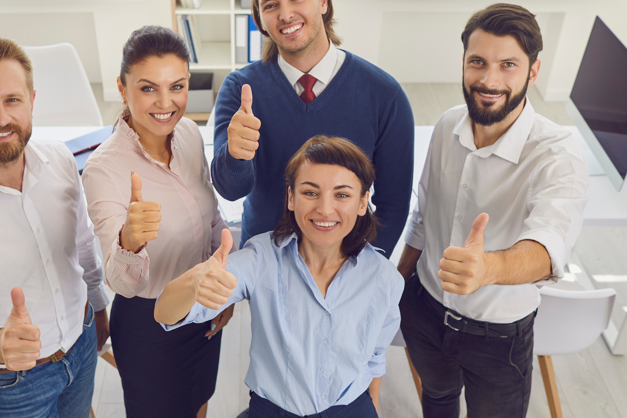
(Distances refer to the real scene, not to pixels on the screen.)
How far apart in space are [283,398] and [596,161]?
2000mm

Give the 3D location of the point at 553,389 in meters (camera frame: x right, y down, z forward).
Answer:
(0.93, 0.70, 2.63)

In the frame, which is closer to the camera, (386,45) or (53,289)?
(53,289)

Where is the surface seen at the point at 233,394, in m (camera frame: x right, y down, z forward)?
(-0.34, 0.78, 2.79)

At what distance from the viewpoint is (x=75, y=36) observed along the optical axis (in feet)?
16.0

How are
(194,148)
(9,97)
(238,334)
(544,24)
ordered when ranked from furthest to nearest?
1. (544,24)
2. (238,334)
3. (194,148)
4. (9,97)

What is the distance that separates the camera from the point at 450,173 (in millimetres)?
1907

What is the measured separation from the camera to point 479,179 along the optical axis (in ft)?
6.04

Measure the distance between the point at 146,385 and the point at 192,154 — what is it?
707mm

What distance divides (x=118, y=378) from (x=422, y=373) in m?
1.40

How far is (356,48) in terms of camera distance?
15.8ft

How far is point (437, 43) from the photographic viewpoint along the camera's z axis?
16.8ft

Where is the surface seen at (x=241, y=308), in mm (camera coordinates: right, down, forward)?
(-366, 502, 3310)

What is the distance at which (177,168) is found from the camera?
174cm

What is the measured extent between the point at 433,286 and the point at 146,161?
93cm

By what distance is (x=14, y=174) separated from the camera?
160 centimetres

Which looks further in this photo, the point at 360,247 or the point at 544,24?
the point at 544,24

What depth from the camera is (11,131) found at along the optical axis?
1537mm

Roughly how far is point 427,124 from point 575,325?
2568mm

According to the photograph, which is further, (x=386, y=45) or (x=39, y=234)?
(x=386, y=45)

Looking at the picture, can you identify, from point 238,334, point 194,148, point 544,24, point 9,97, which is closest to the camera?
point 9,97

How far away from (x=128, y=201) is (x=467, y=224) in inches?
37.0

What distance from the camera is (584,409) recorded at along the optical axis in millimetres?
2813
